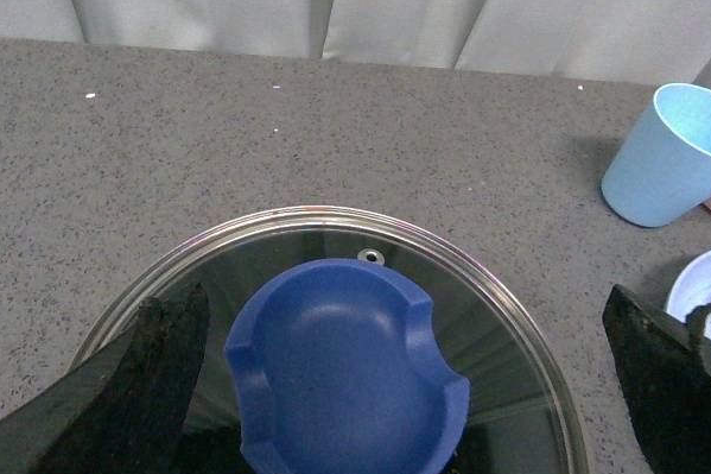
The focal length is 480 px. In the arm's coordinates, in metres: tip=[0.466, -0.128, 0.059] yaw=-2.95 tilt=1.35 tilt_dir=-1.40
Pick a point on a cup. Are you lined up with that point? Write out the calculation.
Cup: at (675, 158)
Spot straight below the gripper: (386, 358)
Gap right in the picture: about 0.201 m
Gap up in the picture: about 0.181 m
Picture right, in the arm's axes = (cos(yaw), sin(yaw)) = (cos(-2.95), sin(-2.95)) = (-0.982, -0.190)
Picture up, in the arm's axes = (-sin(yaw), cos(yaw)) = (0.190, -0.982)
Move = gap right * picture right + gap up * picture up = 0.201 * (-0.982, -0.190) + 0.181 * (0.190, -0.982) = (-0.163, -0.216) m
Target = tip + move = (0.466, -0.128) + (-0.163, -0.216) = (0.303, -0.344) m
Length of the move = sqrt((-0.163)^2 + (-0.216)^2) = 0.271 m
Lined up (within 0.02 m)? 0.271 >= 0.02, so no
